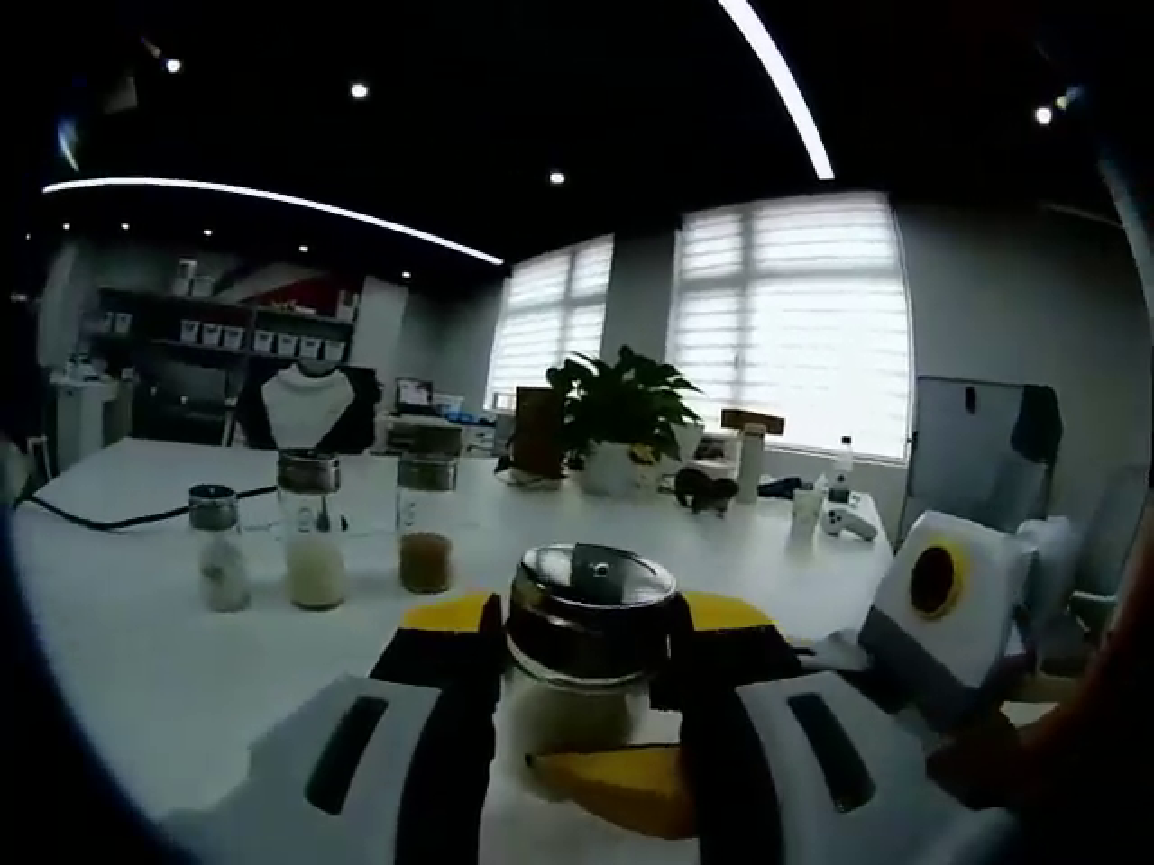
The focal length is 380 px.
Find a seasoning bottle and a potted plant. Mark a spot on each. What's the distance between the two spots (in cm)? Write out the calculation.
Seasoning bottle: pixel (307, 473), depth ≈ 21.3 cm
Potted plant: pixel (626, 409), depth ≈ 89.3 cm
Offset across the image ≈ 29.7 cm
Depth offset = 89.3 − 21.3 = 68.0 cm
Distance = √(offset across the image² + depth offset²) = √(29.7² + 68.0²) = 74.2 cm
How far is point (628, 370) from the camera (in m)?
0.95
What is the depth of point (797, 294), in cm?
204.6
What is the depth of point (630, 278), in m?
2.93
